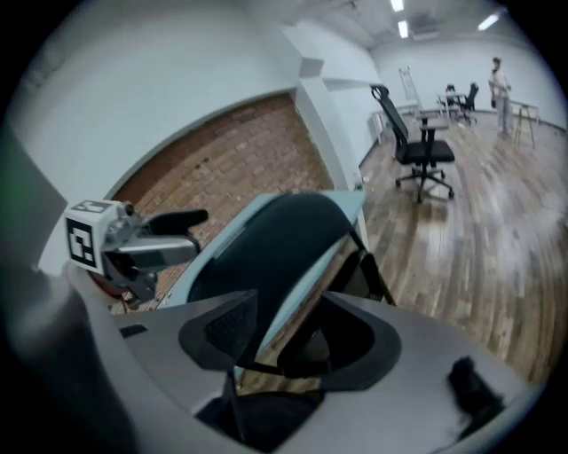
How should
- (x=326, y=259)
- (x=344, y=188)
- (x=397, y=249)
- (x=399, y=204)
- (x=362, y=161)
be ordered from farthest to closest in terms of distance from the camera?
(x=362, y=161), (x=344, y=188), (x=399, y=204), (x=397, y=249), (x=326, y=259)

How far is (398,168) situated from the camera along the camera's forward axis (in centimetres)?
155.8

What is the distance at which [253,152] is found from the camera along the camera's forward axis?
982mm

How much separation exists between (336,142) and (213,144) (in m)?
1.235

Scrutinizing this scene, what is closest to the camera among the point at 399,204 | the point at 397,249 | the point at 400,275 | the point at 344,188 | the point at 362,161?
the point at 400,275

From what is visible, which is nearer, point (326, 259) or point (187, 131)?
point (326, 259)

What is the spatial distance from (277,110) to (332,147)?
683 mm

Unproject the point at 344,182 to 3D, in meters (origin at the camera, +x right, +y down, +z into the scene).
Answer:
(0.732, -0.552, 1.538)

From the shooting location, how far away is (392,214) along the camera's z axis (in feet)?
3.715

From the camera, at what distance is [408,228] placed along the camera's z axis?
937mm

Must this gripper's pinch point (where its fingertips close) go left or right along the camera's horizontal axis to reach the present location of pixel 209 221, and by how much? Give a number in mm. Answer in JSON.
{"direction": "left", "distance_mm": 529}

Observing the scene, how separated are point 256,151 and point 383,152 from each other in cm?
257.9

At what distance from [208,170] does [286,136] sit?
0.788 metres

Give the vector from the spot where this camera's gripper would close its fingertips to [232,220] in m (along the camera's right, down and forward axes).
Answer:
(-0.384, -0.100, 0.848)

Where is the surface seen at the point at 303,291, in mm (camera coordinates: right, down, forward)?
(45, 159, 309)

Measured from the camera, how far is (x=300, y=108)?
1.122m

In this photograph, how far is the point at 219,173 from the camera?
86.1 cm

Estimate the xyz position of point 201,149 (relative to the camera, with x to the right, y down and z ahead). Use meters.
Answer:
(-0.577, -0.527, 0.749)

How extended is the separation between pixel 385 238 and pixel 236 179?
52.32 inches

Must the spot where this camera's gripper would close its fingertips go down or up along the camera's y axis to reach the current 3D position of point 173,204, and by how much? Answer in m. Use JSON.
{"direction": "up", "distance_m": 0.197}

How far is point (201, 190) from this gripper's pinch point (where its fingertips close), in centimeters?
95.0

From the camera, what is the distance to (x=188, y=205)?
772 mm

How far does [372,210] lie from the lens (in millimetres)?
1310

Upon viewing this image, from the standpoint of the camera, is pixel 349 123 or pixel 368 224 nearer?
pixel 368 224

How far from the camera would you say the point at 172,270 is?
0.743 m

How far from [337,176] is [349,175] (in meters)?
0.151

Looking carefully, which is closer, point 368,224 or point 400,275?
point 400,275
